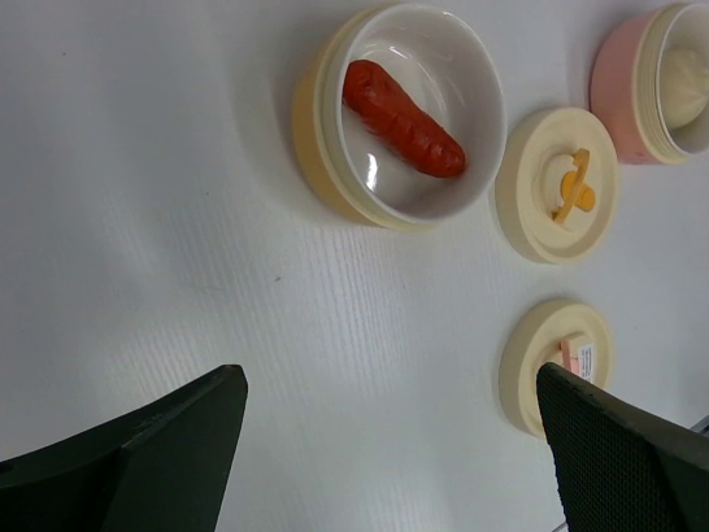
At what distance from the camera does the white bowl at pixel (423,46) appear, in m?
0.281

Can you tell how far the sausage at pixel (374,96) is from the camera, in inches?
9.7

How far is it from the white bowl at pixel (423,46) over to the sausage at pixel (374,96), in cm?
6.2

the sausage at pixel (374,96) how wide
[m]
0.025

